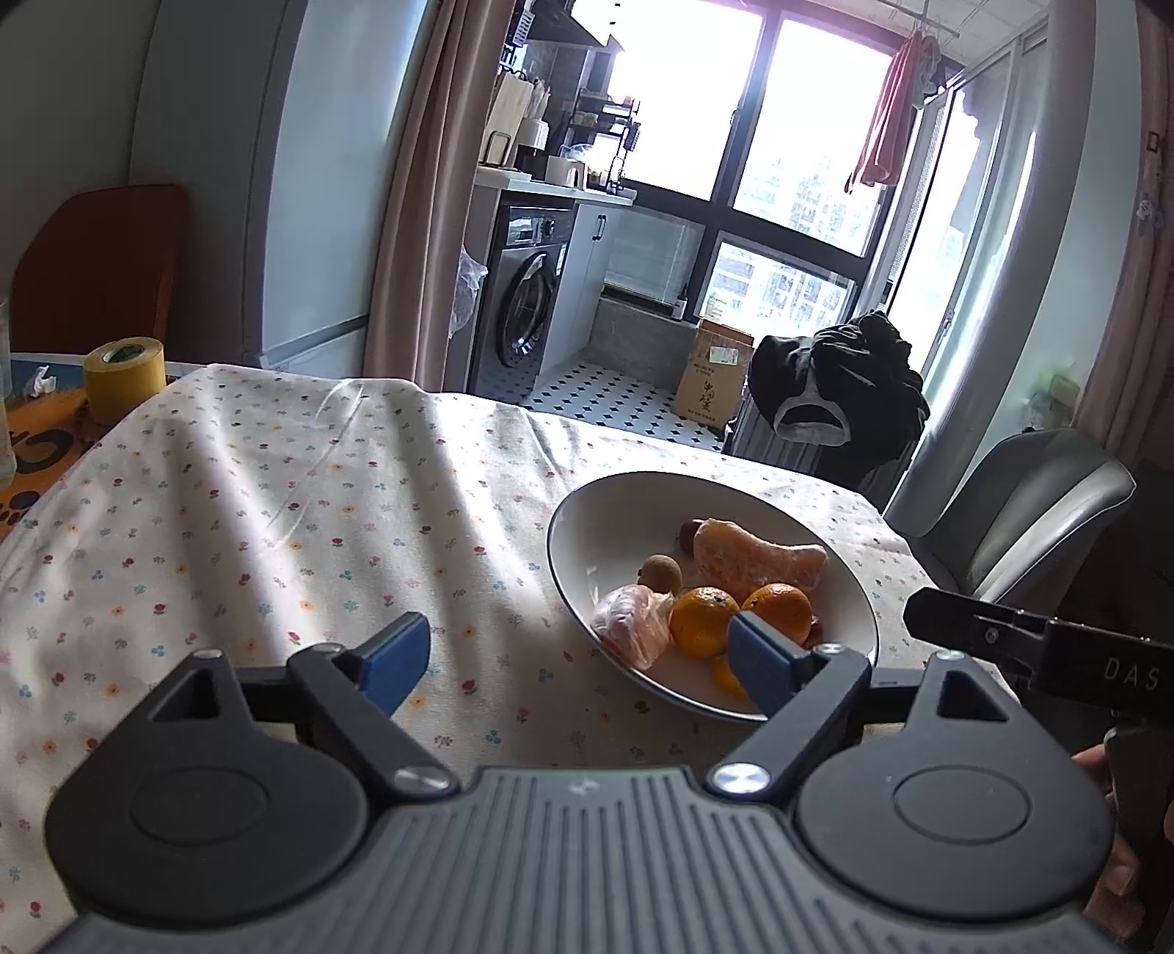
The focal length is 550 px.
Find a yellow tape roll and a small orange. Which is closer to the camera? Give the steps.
Yellow tape roll: at (124, 372), depth ≈ 31.1 cm
Small orange: at (698, 621), depth ≈ 27.0 cm
Compare the depths: 27.0 < 31.1
Closer to the camera: small orange
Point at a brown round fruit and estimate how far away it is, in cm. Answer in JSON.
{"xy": [658, 574], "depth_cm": 30.0}
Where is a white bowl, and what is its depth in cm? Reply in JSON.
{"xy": [621, 518], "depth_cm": 34.7}
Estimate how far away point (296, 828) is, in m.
0.05
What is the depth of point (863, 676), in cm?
8.4
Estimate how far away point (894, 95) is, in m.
1.39
